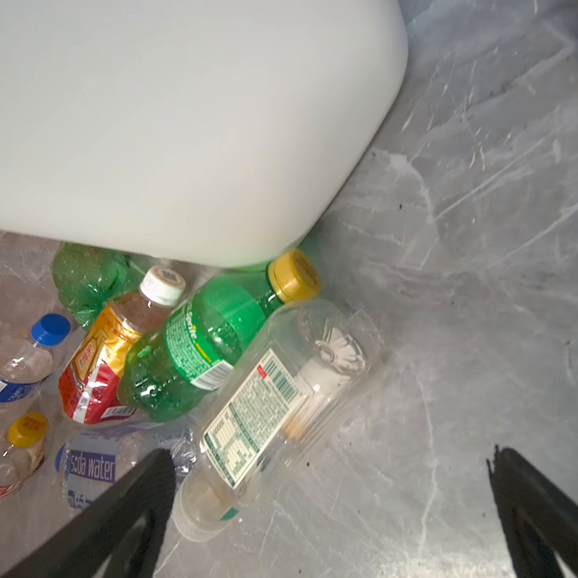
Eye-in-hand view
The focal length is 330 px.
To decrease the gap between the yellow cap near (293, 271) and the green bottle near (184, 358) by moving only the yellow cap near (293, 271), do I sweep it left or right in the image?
left
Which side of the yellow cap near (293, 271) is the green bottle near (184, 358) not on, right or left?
right
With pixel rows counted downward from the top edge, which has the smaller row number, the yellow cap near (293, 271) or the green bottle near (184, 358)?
the yellow cap
